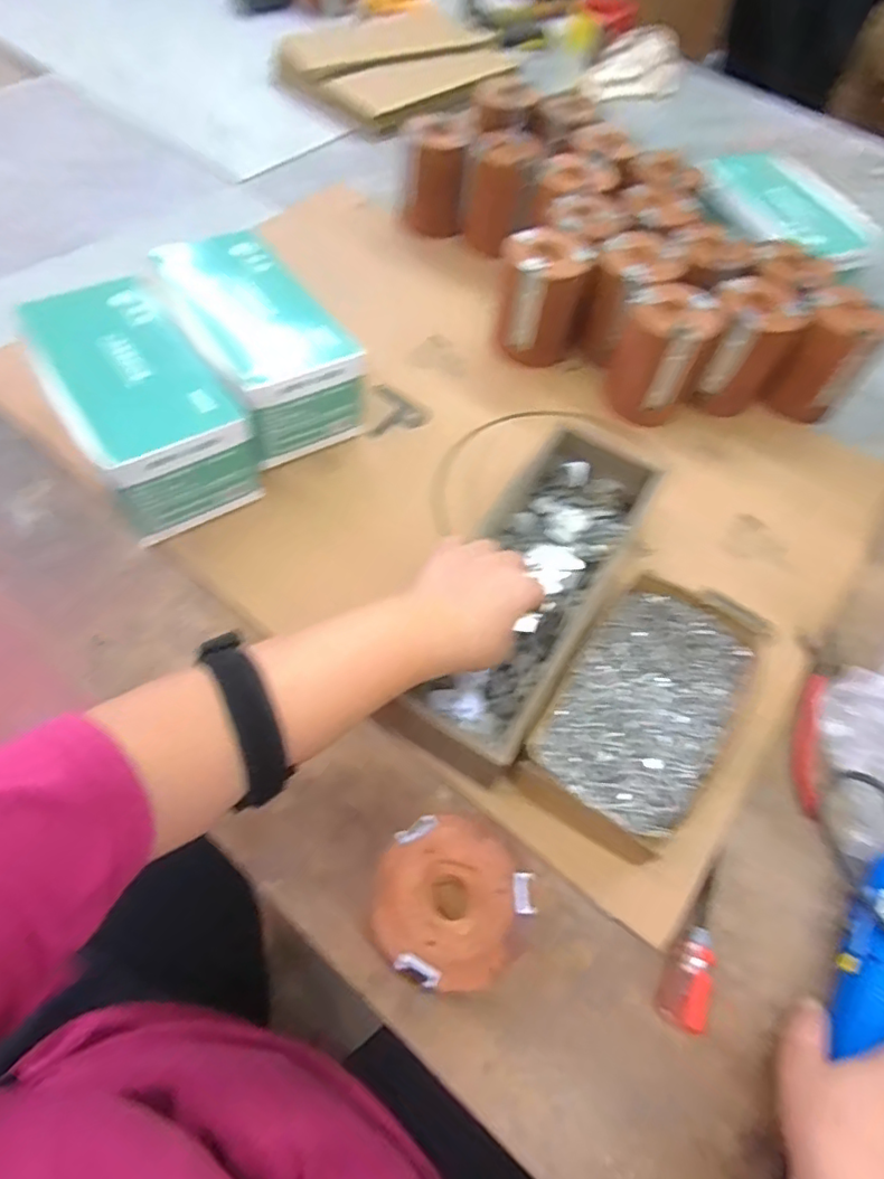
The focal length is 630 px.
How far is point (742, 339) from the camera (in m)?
0.558
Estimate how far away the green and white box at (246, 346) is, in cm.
55.3
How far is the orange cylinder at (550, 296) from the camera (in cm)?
61.4
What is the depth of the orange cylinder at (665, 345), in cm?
58.5
